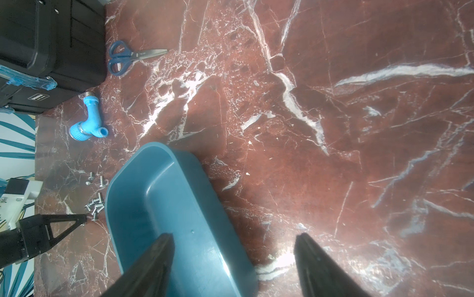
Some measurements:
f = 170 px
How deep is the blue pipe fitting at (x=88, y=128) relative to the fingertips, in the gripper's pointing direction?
Roughly 280 mm
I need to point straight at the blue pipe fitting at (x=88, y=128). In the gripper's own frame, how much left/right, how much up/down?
324 mm to the left; 43 mm down
